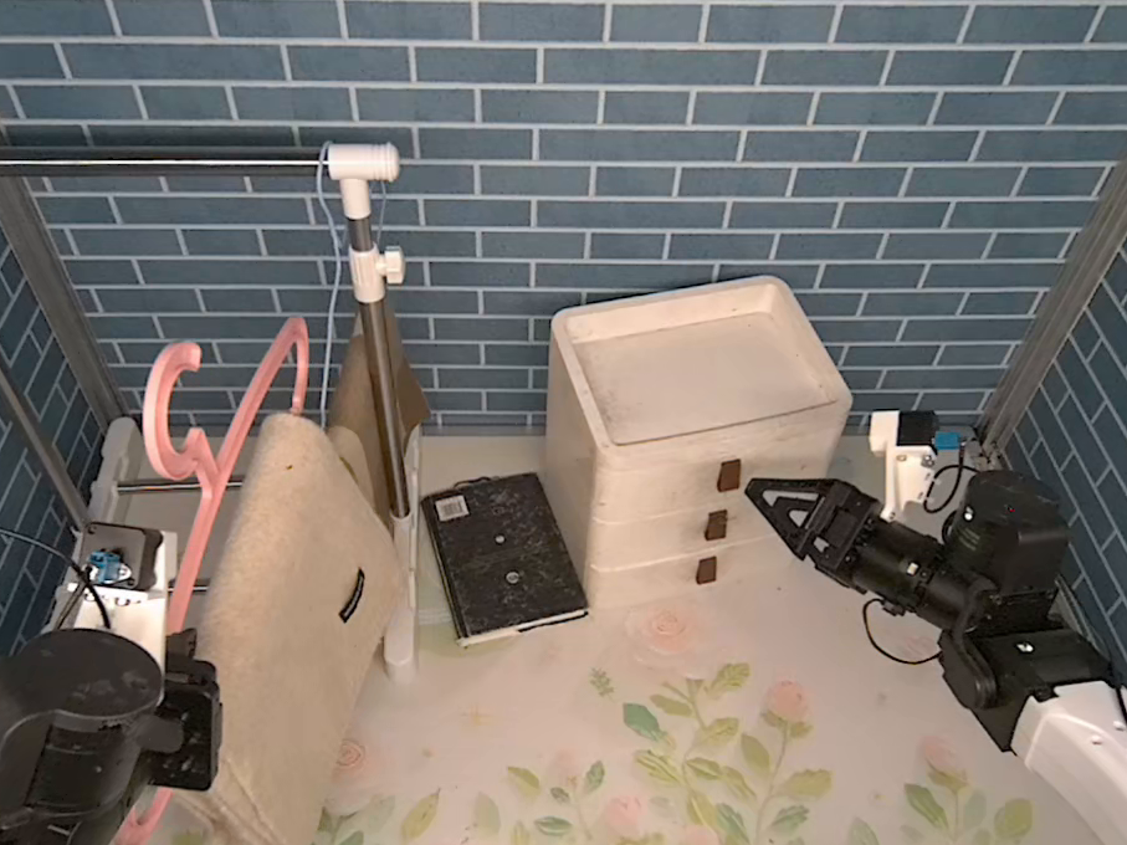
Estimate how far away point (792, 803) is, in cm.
91.0
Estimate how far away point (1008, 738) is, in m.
0.584
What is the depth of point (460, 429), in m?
1.275
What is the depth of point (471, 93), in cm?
91.5
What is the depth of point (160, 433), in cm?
49.5
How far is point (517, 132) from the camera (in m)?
0.944
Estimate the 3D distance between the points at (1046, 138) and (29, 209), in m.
1.087
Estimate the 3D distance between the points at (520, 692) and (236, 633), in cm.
42.7
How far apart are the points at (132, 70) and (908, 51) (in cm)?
75.8
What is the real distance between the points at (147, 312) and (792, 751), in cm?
91.0
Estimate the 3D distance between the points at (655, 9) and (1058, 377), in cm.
68.6
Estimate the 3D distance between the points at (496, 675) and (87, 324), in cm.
66.0
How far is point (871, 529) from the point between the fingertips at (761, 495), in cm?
10.4
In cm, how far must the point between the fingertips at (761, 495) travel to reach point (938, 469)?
13.7
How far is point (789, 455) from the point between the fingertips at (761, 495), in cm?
19.0
